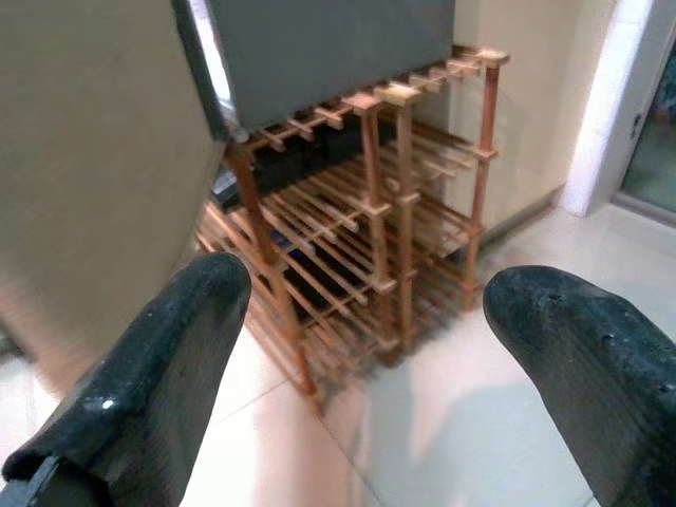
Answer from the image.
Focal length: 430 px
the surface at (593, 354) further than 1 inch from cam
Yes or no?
yes
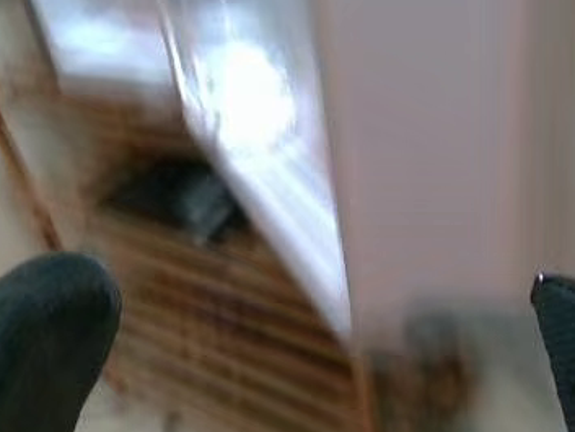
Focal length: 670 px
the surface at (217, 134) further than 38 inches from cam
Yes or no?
no
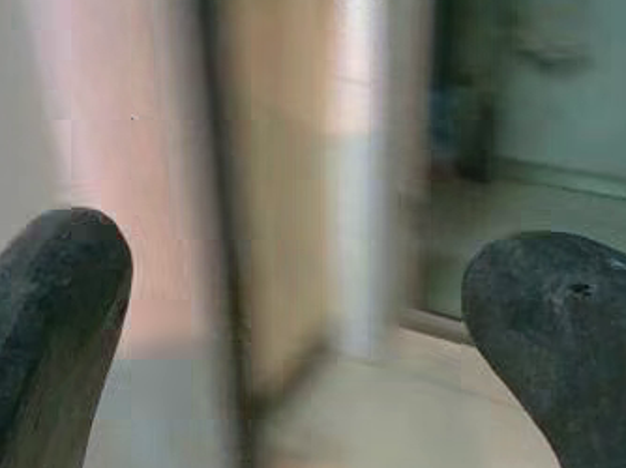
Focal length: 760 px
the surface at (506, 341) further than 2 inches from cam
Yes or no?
yes
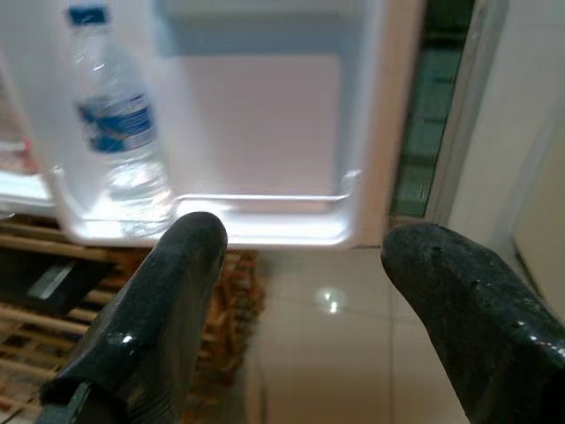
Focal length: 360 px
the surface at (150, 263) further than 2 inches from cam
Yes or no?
yes
